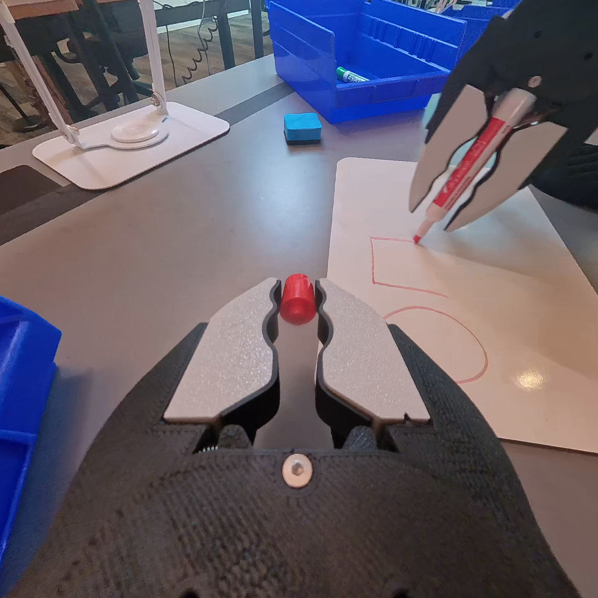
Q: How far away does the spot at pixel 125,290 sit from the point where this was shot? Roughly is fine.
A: 21cm.
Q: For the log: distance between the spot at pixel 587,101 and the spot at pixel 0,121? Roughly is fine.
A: 339cm.
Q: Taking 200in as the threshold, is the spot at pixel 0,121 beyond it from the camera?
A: No.
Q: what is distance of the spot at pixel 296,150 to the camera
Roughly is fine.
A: 35cm.
